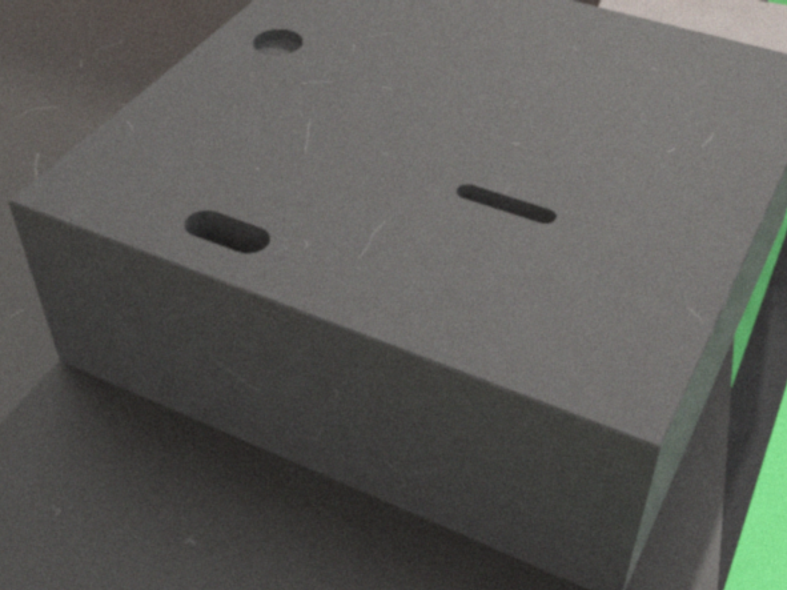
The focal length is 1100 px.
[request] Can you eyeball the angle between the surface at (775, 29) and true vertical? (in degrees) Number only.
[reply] 90
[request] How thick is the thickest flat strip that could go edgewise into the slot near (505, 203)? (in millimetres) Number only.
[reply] 6
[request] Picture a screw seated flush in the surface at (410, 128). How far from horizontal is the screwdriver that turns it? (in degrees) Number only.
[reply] 90
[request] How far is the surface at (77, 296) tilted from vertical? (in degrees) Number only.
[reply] 0
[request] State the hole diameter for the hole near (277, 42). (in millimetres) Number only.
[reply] 16
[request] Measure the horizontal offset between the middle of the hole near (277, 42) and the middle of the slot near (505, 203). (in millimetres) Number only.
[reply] 106
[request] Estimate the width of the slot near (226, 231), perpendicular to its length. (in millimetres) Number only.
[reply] 11
